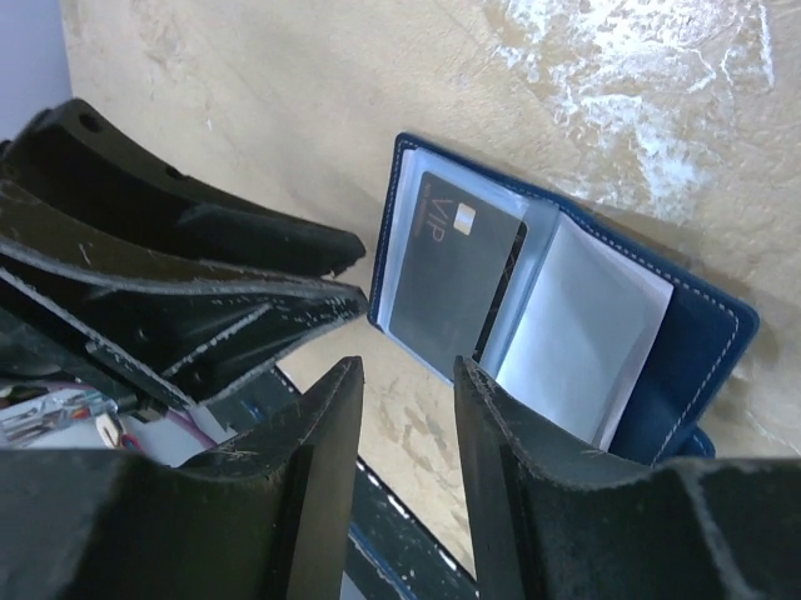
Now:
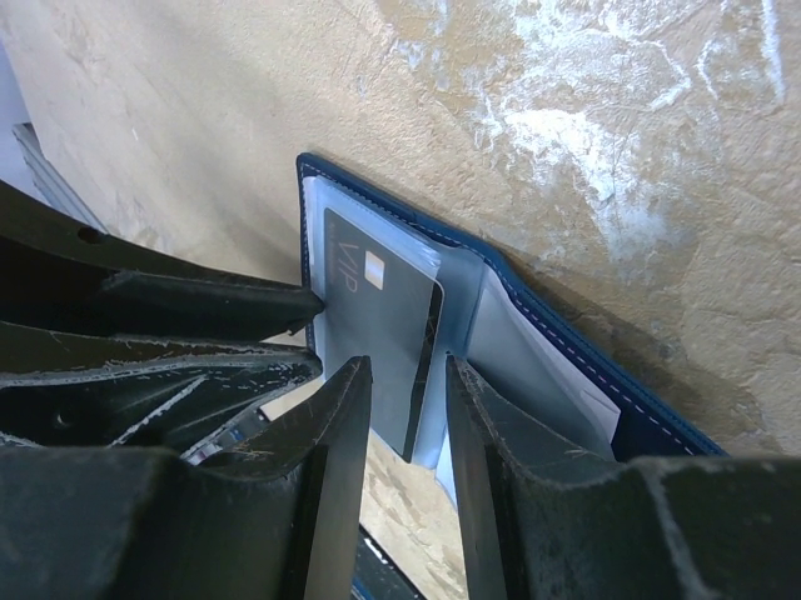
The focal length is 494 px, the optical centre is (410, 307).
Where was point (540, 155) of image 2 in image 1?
[605, 127]
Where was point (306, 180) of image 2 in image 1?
[404, 153]
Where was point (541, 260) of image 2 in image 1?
[597, 204]
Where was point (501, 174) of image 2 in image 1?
[573, 142]
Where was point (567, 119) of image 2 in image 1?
[628, 100]
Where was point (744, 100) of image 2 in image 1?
[749, 85]
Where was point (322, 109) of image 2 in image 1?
[422, 97]
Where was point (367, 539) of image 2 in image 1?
[390, 496]
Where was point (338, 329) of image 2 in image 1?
[410, 276]
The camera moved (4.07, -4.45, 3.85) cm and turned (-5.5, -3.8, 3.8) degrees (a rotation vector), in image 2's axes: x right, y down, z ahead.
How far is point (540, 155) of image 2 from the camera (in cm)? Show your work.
Match in image 1: (605, 127)
Lens distortion: small
Corrected for the turn = (605, 127) rotated by (5.5, 3.8, -3.8) degrees = (638, 50)
Shift in y = 50 - 155 = -105 px
Pixels from centre = 50 - 307 = -257 px
Depth = (focal length · move down - pixels from centre · move ahead) / shift = (494 · (-4.45) - (-257) · 3.85) / (-105) = (-2198.3 - (-989.45)) / (-105) = -1208.85 / (-105) = 11.5 cm
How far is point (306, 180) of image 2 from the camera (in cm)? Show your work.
Match in image 1: (404, 153)
Lens distortion: small
Corrected for the turn = (404, 153) rotated by (5.5, 3.8, -3.8) degrees = (425, 99)
Shift in x = 425 - 306 = 119 px
Pixels from centre = 425 - 410 = 15 px
Depth = (focal length · move right - pixels from centre · move ahead) / shift = (494 · 4.07 - 15 · 3.85) / 119 = (2010.58 - 57.75) / 119 = 1952.83 / 119 = 16.4 cm
